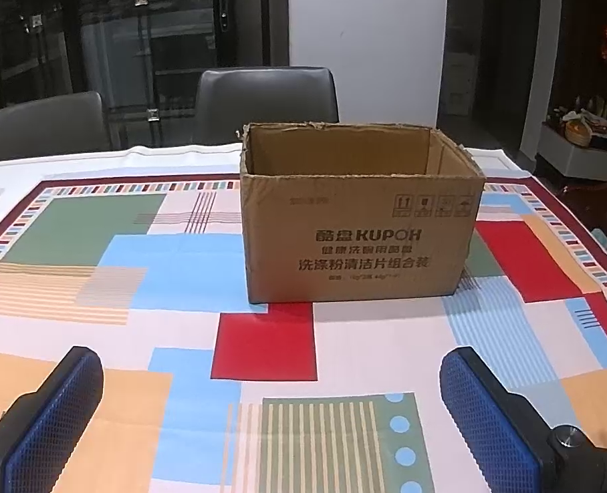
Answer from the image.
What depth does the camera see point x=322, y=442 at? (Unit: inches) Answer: 11.9 in
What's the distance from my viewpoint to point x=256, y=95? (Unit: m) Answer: 1.020 m
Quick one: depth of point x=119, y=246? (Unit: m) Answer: 0.517 m
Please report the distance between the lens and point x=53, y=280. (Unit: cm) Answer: 44.8 cm
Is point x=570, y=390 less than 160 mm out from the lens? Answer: no
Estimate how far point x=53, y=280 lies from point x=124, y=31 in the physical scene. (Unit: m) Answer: 1.384 m
